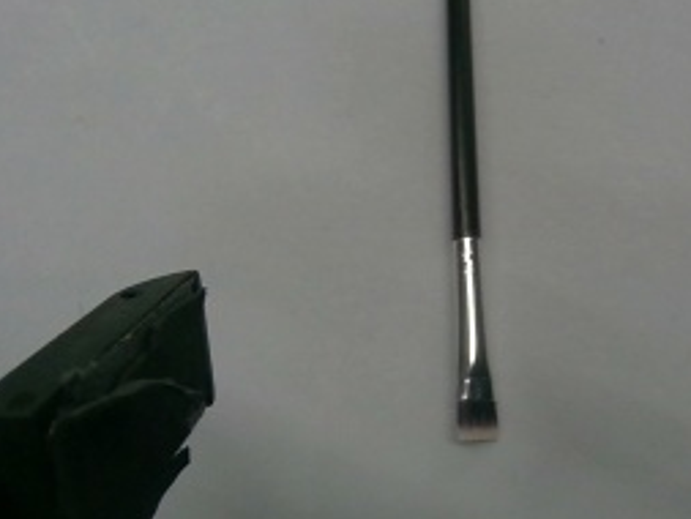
- How much distance separates the camera from the brush at (462, 187)? Use centimeters.
- It's 15.9 cm away.
- How much distance separates the camera from point (430, 512)? Use centimeters.
- It's 13.9 cm away.
- How much distance separates the camera from point (506, 64)? Use centimeters.
- It's 16.8 cm away.
- How much distance separates the camera from point (544, 47)? Use centimeters.
- It's 16.7 cm away.
